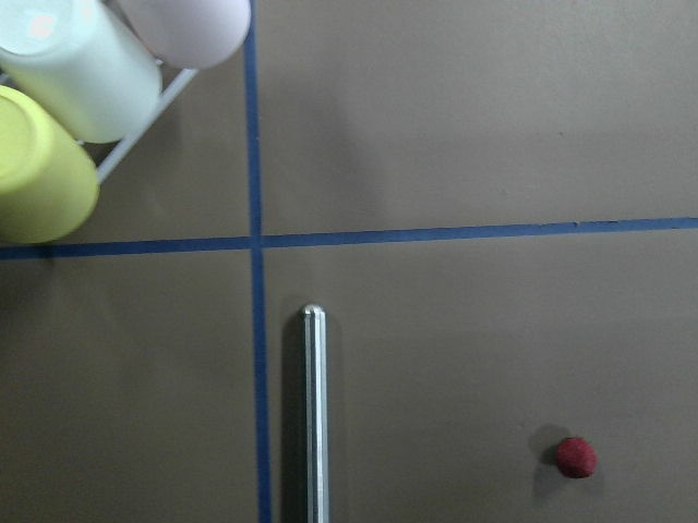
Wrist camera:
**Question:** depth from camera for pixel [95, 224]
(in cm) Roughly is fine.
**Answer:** 39 cm.

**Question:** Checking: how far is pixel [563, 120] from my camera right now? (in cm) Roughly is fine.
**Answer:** 43 cm.

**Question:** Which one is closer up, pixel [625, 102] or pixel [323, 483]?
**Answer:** Pixel [323, 483].

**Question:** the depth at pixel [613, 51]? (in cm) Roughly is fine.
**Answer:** 44 cm.

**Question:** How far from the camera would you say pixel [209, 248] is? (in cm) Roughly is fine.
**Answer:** 40 cm.

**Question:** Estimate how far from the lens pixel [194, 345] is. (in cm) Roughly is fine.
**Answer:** 39 cm.

